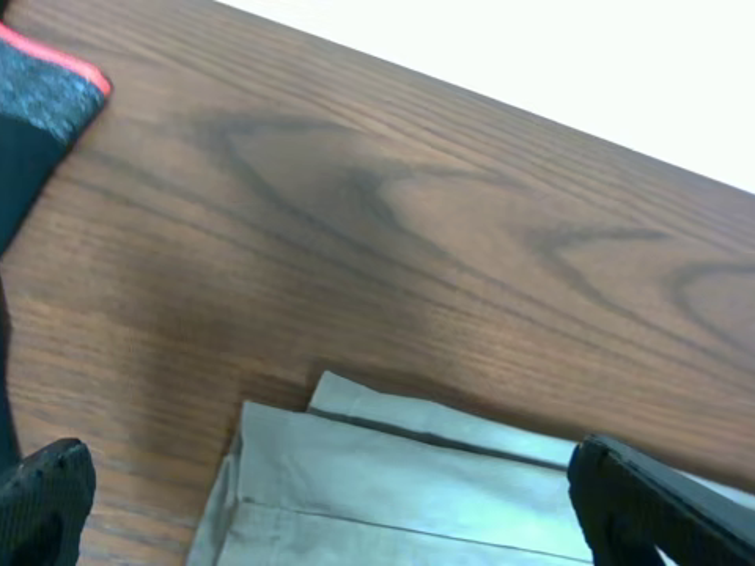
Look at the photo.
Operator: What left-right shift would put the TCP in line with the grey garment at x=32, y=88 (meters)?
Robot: left 0.142 m
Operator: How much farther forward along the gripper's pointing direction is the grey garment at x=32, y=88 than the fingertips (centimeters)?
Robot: 18.3 cm
